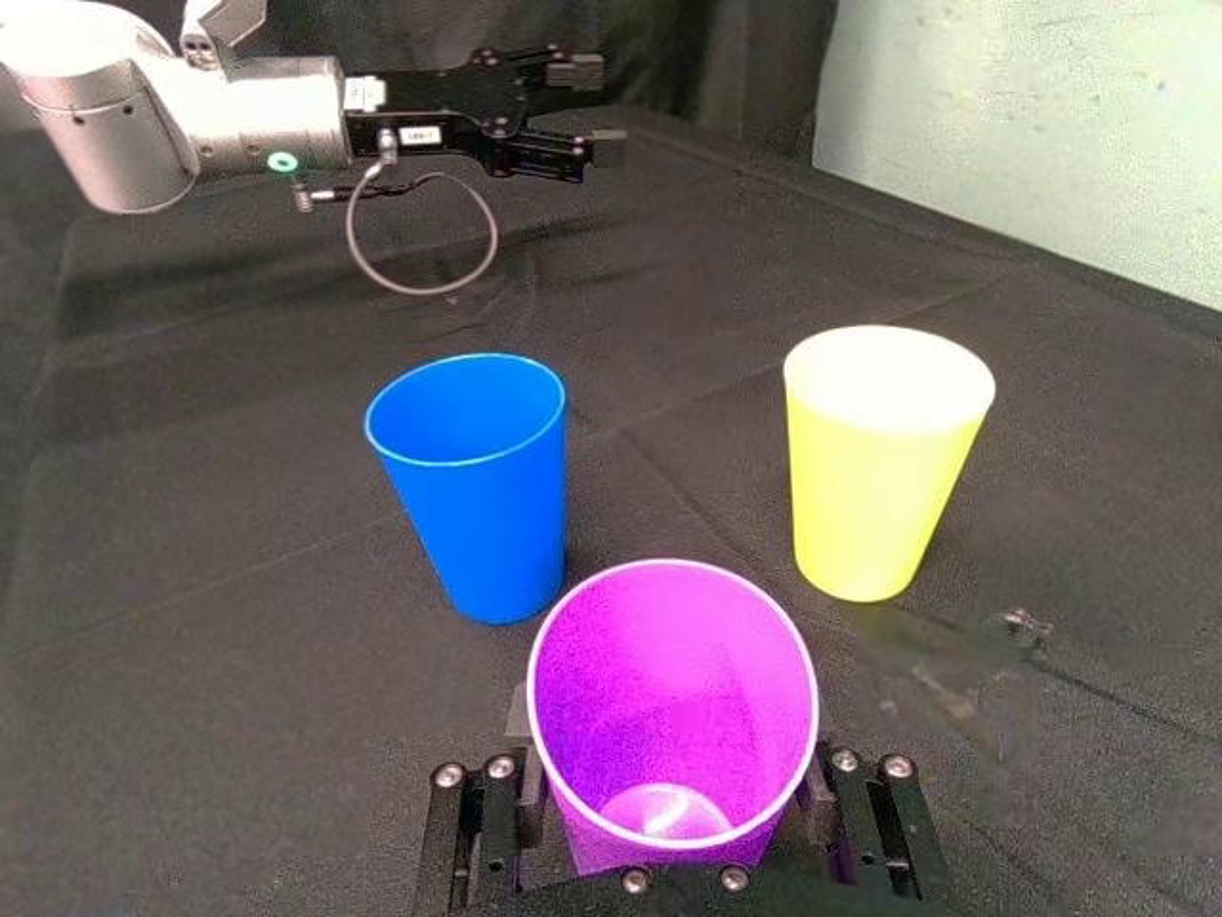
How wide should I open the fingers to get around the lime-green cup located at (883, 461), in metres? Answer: Probably around 0.054 metres.
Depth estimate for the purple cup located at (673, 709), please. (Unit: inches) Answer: It's 7.5 inches away.
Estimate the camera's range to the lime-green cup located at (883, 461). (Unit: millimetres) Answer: Roughly 218 millimetres.
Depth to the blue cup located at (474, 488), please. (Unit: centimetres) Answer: Maybe 22.0 centimetres.
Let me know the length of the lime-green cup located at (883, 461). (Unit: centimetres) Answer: 9.5 centimetres, roughly.
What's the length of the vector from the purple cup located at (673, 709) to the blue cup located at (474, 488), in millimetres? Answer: 84 millimetres
